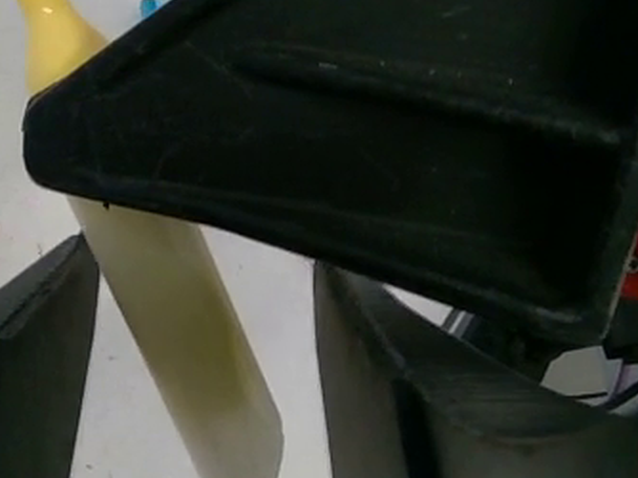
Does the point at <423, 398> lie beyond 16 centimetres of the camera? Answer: No.
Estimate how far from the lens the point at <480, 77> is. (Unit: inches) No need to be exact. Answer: Maybe 4 inches.
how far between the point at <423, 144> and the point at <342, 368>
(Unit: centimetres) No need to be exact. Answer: About 4 centimetres.
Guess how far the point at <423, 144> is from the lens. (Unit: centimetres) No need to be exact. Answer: Roughly 10 centimetres.
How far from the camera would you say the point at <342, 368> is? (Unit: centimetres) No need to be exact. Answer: About 11 centimetres.
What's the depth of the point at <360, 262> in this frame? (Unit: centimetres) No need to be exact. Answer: The point at <360, 262> sits about 10 centimetres away.
